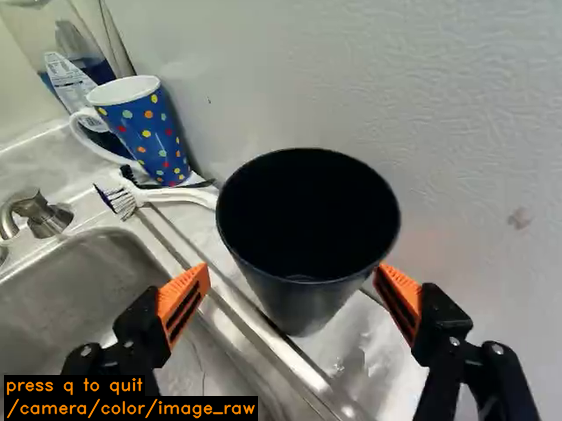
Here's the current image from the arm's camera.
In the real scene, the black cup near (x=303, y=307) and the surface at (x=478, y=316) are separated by 14.7 cm, point to point.
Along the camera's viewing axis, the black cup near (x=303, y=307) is 10.4 cm out.
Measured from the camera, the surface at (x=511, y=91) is 8.0 cm away.
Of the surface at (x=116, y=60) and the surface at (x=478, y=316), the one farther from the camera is the surface at (x=116, y=60).
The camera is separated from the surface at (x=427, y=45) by 8.9 cm.
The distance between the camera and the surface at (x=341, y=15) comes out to 10.4 cm.
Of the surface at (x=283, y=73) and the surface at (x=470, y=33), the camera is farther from the surface at (x=283, y=73).
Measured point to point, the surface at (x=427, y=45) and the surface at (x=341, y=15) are 4.7 cm apart.
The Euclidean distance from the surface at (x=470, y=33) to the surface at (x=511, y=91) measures 2.8 cm.
